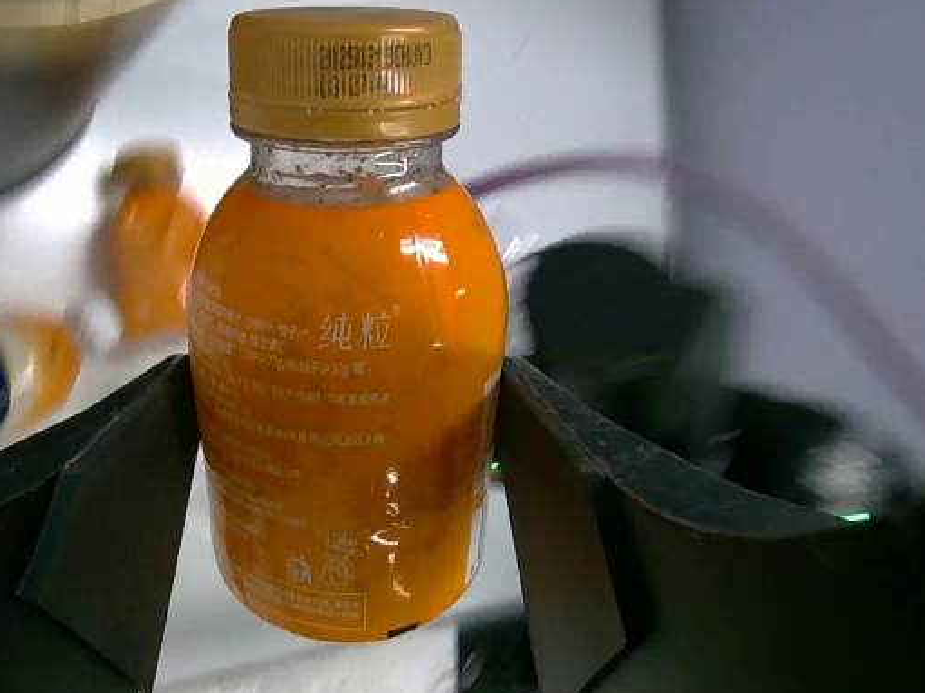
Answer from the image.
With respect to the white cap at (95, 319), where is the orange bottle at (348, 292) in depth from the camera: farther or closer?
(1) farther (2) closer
2
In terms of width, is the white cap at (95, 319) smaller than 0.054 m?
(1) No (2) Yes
2
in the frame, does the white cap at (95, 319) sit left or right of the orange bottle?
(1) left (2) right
1
